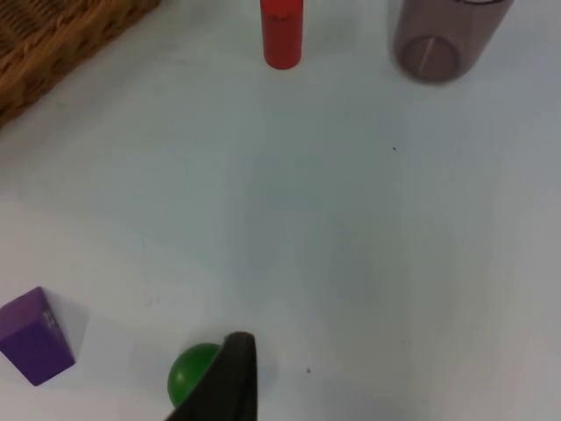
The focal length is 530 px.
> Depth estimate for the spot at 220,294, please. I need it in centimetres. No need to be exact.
36 cm
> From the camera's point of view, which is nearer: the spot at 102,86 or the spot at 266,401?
the spot at 266,401
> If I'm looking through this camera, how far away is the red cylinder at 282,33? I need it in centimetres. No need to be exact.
37 cm
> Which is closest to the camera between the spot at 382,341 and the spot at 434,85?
the spot at 382,341
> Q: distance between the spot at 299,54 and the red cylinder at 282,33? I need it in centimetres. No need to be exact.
4 cm
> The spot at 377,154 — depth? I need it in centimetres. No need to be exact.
39 cm
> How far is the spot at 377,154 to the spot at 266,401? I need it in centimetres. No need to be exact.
19 cm
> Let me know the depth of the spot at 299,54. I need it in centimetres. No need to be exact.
41 cm
